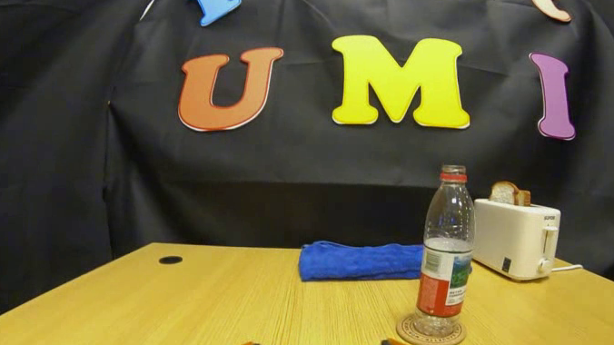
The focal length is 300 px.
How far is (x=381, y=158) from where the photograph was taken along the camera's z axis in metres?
0.64

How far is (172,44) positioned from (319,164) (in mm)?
678

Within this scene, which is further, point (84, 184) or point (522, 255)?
point (84, 184)

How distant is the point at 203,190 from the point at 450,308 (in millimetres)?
610

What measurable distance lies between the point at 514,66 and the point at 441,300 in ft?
2.46

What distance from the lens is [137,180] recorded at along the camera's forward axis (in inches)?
28.39

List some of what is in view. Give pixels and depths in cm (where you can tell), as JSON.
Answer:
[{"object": "folded blue towel", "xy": [360, 261], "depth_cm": 49.5}, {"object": "white toaster", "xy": [517, 238], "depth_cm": 40.5}, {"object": "water bottle", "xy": [446, 256]}, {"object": "round coaster", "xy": [414, 337], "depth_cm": 24.9}]

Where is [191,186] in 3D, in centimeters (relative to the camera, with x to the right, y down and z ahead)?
(-29.3, 3.0, 68.8)

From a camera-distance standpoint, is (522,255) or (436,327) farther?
(522,255)

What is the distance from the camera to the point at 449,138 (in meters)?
0.62

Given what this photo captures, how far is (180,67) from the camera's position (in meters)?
0.77

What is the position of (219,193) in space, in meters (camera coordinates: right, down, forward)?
(-0.213, 0.053, 0.675)

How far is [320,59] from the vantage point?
27.64 inches

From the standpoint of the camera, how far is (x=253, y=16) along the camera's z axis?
0.78 m

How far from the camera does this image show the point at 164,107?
0.73 m

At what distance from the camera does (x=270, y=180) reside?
0.66 meters

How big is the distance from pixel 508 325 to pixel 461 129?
51.1cm

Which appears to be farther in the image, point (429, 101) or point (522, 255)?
point (429, 101)
